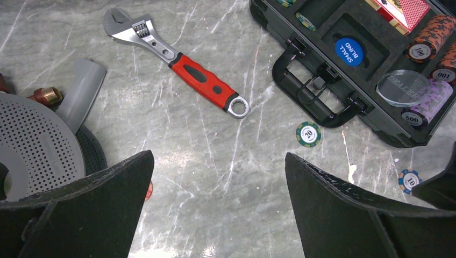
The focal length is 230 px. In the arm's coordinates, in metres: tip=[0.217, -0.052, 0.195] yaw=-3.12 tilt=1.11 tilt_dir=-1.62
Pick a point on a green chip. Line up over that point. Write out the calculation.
Green chip: at (307, 131)
Going straight down, the gripper lands at: (204, 170)
Error right in the image ≈ 0.156 m
Error up in the image ≈ 0.062 m
Image right, in the arm's axes = (cos(yaw), sin(yaw)) = (cos(-3.12), sin(-3.12)) = (-1.000, -0.022)
Image up, in the arm's axes = (-sin(yaw), cos(yaw)) = (0.022, -1.000)
Move = error right × image right + error up × image up = 0.156 × (-1.000, -0.022) + 0.062 × (0.022, -1.000) = (-0.155, -0.065) m
Target = tip + move = (0.217, -0.052) + (-0.155, -0.065) = (0.062, -0.117) m
Length of the move = √((-0.155)² + (-0.065)²) = 0.168 m
Lined up to begin with (within 0.02 m)? 0.168 ≥ 0.02, so no
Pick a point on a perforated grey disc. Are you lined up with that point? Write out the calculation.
Perforated grey disc: at (42, 159)
Going straight down, the gripper lands at: (204, 170)
Error right in the image ≈ -0.177 m
Error up in the image ≈ 0.005 m
Image right, in the arm's axes = (cos(yaw), sin(yaw)) = (cos(-3.12), sin(-3.12)) = (-1.000, -0.022)
Image up, in the arm's axes = (-sin(yaw), cos(yaw)) = (0.022, -1.000)
Move = error right × image right + error up × image up = -0.177 × (-1.000, -0.022) + 0.005 × (0.022, -1.000) = (0.177, -0.001) m
Target = tip + move = (0.217, -0.052) + (0.177, -0.001) = (0.394, -0.053) m
Length of the move = √(0.177² + (-0.001)²) = 0.177 m
Lined up (within 0.02 m)? 0.177 ≥ 0.02, so no
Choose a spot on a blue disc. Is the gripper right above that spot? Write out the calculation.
Blue disc: at (349, 49)
Going straight down, the gripper lands at: (204, 170)
Error right in the image ≈ 0.212 m
Error up in the image ≈ 0.183 m
Image right, in the arm's axes = (cos(yaw), sin(yaw)) = (cos(-3.12), sin(-3.12)) = (-1.000, -0.022)
Image up, in the arm's axes = (-sin(yaw), cos(yaw)) = (0.022, -1.000)
Move = error right × image right + error up × image up = 0.212 × (-1.000, -0.022) + 0.183 × (0.022, -1.000) = (-0.208, -0.188) m
Target = tip + move = (0.217, -0.052) + (-0.208, -0.188) = (0.009, -0.240) m
Length of the move = √((-0.208)² + (-0.188)²) = 0.280 m
Lined up (within 0.02 m)? 0.280 ≥ 0.02, so no
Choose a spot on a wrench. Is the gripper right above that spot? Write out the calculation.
Wrench: at (132, 31)
Going straight down, the gripper lands at: (204, 170)
Error right in the image ≈ -0.114 m
Error up in the image ≈ 0.198 m
Image right, in the arm's axes = (cos(yaw), sin(yaw)) = (cos(-3.12), sin(-3.12)) = (-1.000, -0.022)
Image up, in the arm's axes = (-sin(yaw), cos(yaw)) = (0.022, -1.000)
Move = error right × image right + error up × image up = -0.114 × (-1.000, -0.022) + 0.198 × (0.022, -1.000) = (0.118, -0.195) m
Target = tip + move = (0.217, -0.052) + (0.118, -0.195) = (0.335, -0.247) m
Length of the move = √(0.118² + (-0.195)²) = 0.228 m
Lined up (within 0.02 m)? 0.228 ≥ 0.02, so no
